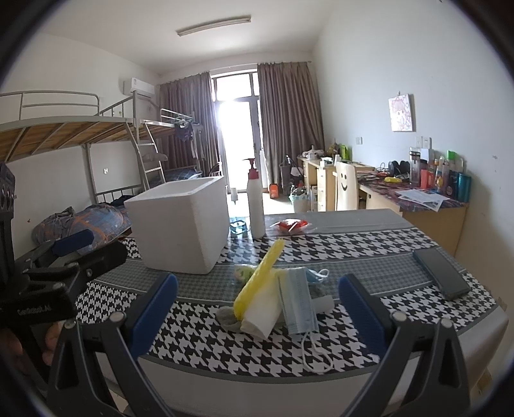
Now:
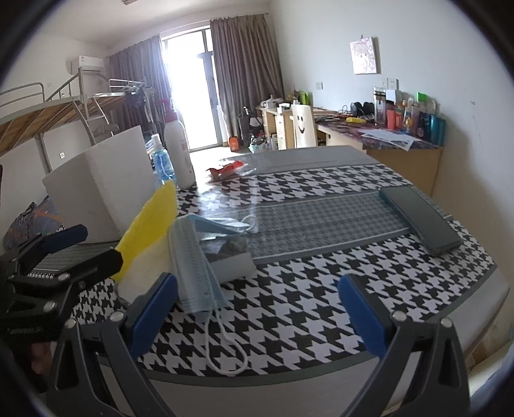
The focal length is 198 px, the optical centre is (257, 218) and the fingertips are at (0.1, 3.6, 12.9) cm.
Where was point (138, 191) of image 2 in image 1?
[219, 233]
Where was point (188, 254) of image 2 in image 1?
[297, 294]
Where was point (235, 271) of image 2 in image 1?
[321, 307]
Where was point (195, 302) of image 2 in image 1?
[299, 326]
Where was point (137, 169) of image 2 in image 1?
[220, 214]
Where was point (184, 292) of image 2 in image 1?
[293, 319]
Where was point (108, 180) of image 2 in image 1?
[204, 222]
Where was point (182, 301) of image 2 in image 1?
[290, 325]
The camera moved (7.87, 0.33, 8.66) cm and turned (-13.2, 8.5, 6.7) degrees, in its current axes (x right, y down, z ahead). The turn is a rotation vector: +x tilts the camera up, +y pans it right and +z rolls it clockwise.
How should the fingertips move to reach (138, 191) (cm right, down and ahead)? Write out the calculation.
In image 1: (219, 233)
Lens distortion: too large to triangulate
Depth ≈ 27.5 cm
Right of the camera ≈ -19.2 cm
Down from the camera ≈ -4.5 cm
Offset = (right, down, depth) - fingertips = (-19.2, -4.5, 27.5) - (0.1, 3.6, 12.9) = (-19.3, -8.1, 14.6) cm
Is that point where the fingertips would close? no
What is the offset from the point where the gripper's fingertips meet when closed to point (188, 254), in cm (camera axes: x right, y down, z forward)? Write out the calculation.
In image 1: (297, 294)
Lens distortion: too large to triangulate
Depth ≈ 14.9 cm
Right of the camera ≈ -5.5 cm
Down from the camera ≈ 2.9 cm
Offset = (right, down, depth) - fingertips = (-5.5, 2.9, 14.9) - (0.1, 3.6, 12.9) = (-5.6, -0.7, 2.0) cm
Is that point where the fingertips would close? no
